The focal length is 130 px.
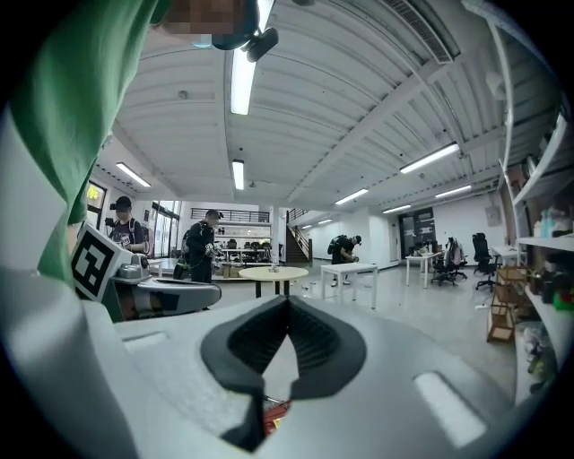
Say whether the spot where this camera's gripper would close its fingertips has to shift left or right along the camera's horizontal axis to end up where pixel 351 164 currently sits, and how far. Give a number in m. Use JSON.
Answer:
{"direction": "right", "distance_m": 1.409}

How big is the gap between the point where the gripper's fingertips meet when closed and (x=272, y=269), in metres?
1.88

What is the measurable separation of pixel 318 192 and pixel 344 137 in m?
2.31

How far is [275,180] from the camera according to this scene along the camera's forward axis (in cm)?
352.5

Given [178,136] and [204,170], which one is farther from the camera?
[204,170]

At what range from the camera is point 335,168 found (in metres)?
2.83

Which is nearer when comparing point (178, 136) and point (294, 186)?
point (178, 136)

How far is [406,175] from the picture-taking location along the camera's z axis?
2.70 m

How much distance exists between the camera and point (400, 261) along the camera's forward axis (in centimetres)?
500.6

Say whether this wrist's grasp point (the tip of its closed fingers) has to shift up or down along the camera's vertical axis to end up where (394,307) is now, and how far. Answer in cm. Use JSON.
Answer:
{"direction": "down", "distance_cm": 128.9}

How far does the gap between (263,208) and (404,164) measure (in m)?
4.72

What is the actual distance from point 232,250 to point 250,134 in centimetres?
310.2

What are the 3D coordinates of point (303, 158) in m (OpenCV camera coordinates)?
(0.321, -1.469, 2.567)

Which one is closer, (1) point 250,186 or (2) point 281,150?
(2) point 281,150

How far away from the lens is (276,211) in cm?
469.0

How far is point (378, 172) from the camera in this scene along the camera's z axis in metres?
2.84

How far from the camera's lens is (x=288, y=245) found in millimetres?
5649

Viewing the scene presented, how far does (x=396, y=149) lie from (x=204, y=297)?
10.817 ft

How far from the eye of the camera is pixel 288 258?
18.222ft

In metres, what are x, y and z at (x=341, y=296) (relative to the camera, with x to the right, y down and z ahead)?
(0.759, 0.950, 1.734)

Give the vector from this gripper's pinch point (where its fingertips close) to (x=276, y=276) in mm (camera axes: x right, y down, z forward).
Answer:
(-132, 527, 1503)

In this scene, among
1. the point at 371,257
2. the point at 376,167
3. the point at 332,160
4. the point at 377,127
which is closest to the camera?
the point at 377,127

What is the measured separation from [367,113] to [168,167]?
158.86 inches

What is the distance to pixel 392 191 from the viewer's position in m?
3.69

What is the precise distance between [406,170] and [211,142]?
144.24 inches

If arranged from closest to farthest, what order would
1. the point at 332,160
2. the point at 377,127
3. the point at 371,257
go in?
the point at 377,127 < the point at 332,160 < the point at 371,257

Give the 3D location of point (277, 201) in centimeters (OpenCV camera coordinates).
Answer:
(-37.3, -102.5, 478.2)
